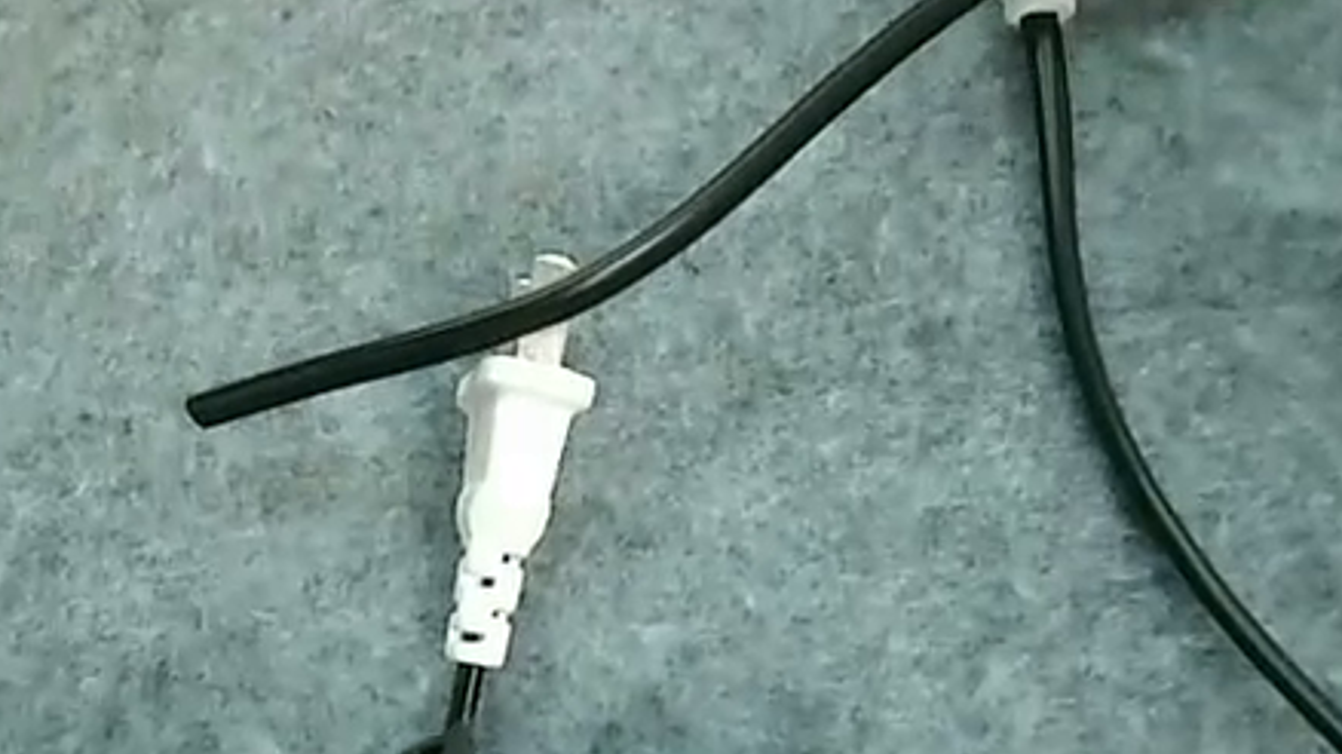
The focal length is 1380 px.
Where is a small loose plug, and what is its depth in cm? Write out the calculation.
Location: (519, 458)
Edge pixels: (447, 626), (546, 333)
Size in pixels = √((546 − 447)² + (626 − 333)²) = 309 px
Physical size ≈ 4.0 cm
Depth = focal length × physical size ÷ size in pixels = 1380 × 4.0 ÷ 309 = 17.9 cm
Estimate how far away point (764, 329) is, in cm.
18.9
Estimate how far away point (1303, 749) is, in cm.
16.6
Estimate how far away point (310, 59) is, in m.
0.210
